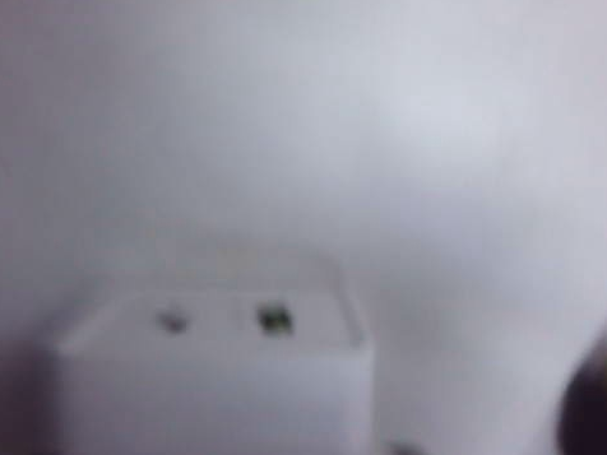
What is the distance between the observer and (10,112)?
0.307 feet

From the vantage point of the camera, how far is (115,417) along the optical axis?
0.234 ft

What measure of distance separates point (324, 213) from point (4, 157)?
0.054 m

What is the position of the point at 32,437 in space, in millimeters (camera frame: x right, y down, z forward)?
(-50, 39, 106)

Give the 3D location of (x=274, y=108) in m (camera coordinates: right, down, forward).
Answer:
(-0.005, -0.020, 0.097)

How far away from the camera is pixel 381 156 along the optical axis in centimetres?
10.0

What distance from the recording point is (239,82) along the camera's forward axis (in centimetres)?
9.5

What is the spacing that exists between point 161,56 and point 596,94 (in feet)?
0.241

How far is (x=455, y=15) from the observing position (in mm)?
96

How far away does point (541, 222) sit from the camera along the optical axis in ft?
0.343

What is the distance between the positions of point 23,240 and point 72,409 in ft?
0.127

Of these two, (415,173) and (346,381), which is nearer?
(346,381)

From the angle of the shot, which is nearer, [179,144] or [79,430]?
[79,430]

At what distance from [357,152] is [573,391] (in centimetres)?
6.3

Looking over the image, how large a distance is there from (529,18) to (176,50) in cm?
5.8

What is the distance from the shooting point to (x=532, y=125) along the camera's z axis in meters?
0.101

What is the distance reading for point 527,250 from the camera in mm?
106

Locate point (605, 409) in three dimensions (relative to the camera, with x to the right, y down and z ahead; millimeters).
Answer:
(58, 35, 115)

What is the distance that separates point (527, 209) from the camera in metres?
0.104

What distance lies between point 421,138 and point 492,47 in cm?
1.9
